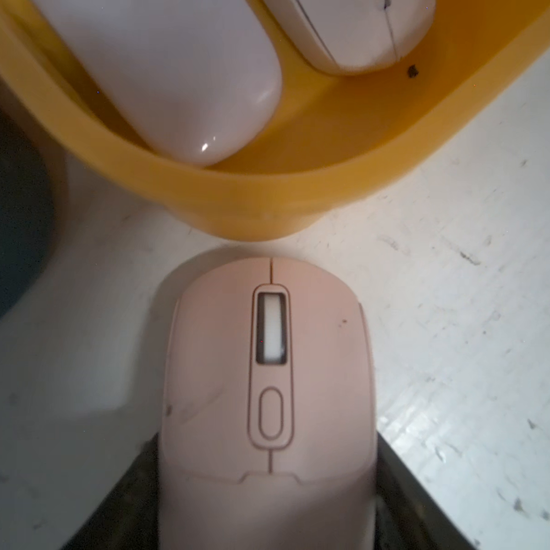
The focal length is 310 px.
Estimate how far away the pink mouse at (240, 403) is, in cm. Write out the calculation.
Physical span ~ 5.4 cm
Opposite edges: (162, 403), (374, 403)
Apparent span = 374 - 162 = 212 px
Depth = focal length * physical span / apparent span = 310 * 5.4 / 212 = 7.9 cm
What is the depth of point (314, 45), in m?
0.110
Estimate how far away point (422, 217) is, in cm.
12.0
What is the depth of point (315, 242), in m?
0.116
